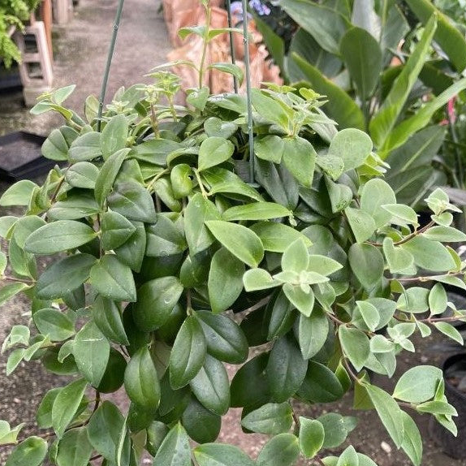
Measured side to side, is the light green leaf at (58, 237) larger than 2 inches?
no
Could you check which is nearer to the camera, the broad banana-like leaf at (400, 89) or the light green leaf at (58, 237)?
light green leaf
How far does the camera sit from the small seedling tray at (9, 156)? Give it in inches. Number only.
124.2
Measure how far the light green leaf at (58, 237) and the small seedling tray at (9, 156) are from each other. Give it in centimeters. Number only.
239.8
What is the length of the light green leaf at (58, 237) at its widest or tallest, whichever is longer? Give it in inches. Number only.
2.7
